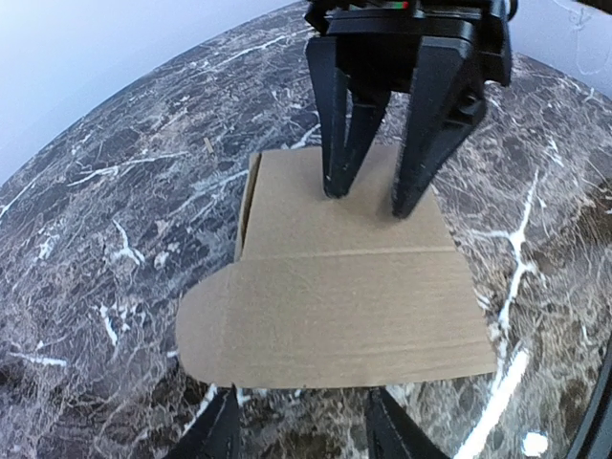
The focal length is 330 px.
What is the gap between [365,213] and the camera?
0.16m

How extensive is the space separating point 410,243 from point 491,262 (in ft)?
0.40

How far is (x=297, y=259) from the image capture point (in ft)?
0.48

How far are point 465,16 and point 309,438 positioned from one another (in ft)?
0.75

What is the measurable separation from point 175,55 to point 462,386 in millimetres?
655

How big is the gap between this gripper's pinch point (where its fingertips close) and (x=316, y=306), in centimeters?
4.5

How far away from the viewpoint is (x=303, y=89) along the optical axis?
37.7 centimetres

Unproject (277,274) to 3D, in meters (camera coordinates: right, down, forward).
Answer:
(-0.009, 0.019, 0.143)

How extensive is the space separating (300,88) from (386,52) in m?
0.26

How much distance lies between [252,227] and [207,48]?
494mm

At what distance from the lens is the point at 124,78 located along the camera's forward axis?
0.49 meters

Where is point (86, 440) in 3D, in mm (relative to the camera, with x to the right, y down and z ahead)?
(-153, 152, 170)

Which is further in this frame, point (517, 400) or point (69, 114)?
point (69, 114)

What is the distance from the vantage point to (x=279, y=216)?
0.17 meters

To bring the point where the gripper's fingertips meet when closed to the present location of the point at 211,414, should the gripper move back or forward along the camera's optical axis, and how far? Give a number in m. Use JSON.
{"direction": "back", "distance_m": 0.018}

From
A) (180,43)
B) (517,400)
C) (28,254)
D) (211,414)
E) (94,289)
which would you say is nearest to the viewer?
(211,414)

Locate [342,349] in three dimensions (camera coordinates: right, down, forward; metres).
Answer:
(0.017, 0.045, 0.118)

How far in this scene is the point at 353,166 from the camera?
0.17 meters

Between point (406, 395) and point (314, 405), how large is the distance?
5.7 cm

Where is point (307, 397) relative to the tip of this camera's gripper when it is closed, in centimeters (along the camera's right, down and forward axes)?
(0.3, 4.7, 9.0)

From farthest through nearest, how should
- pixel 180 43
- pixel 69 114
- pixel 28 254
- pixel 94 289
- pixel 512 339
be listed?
pixel 180 43
pixel 69 114
pixel 28 254
pixel 94 289
pixel 512 339

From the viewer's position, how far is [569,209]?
23.2 centimetres

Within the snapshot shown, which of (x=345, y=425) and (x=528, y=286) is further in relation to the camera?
(x=528, y=286)

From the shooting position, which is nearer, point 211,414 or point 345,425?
point 211,414

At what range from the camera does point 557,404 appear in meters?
0.15

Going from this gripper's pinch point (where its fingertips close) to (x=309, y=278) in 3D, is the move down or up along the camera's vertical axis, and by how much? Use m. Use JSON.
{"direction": "up", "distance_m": 0.033}

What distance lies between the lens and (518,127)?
30.3 centimetres
